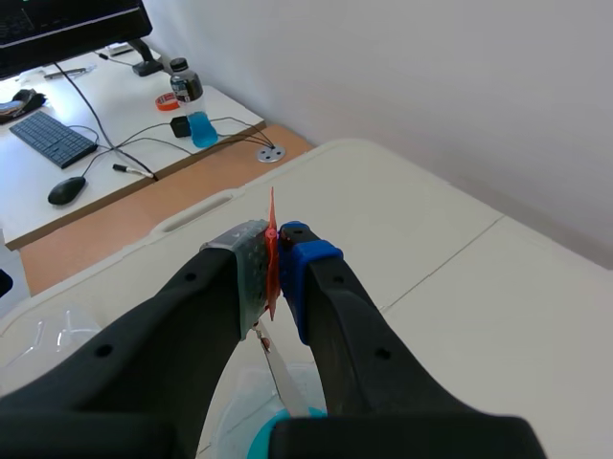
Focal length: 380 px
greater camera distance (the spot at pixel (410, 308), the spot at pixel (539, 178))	spot at pixel (539, 178)
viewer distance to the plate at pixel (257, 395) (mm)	322
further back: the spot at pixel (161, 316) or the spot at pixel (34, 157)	spot at pixel (34, 157)
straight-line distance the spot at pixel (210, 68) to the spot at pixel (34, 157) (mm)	605
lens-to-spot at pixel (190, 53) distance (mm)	1349
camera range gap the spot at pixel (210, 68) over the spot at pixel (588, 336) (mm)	950
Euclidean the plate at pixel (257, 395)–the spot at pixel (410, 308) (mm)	162
